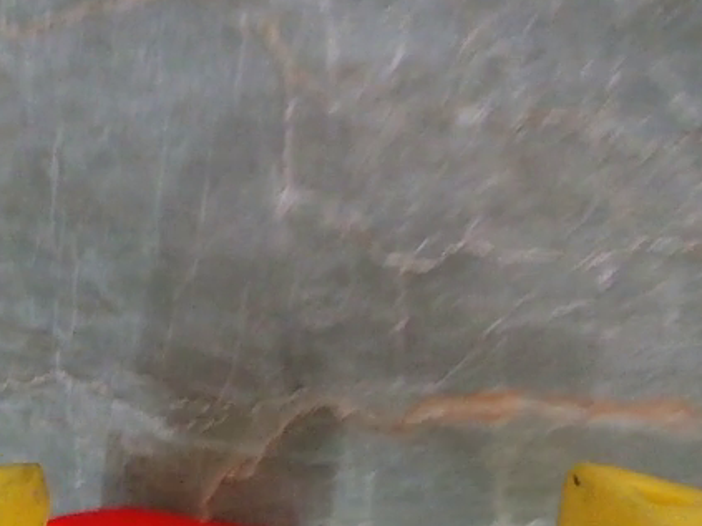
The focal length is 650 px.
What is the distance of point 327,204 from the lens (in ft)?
0.43

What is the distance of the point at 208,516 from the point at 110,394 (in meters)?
0.03

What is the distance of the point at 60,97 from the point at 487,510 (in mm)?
122

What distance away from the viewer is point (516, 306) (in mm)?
129

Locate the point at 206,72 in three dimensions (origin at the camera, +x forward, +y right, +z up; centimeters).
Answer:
(13.2, -3.0, 3.9)

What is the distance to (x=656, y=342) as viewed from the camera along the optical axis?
0.417 ft

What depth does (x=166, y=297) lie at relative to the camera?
133 mm

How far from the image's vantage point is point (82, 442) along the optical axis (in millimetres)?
135

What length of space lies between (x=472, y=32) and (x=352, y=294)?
0.186 feet

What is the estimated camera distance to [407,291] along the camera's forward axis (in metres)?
0.13

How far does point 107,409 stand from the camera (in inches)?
5.29

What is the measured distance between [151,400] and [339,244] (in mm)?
51

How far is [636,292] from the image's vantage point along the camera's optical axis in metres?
0.13

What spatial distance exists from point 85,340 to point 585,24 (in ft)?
0.39

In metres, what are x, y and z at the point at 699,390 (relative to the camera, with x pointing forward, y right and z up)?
(0.127, 0.065, -0.024)

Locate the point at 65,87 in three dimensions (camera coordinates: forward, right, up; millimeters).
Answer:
(133, -61, 38)

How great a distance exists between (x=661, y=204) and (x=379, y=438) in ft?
0.23

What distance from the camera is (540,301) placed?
128 millimetres
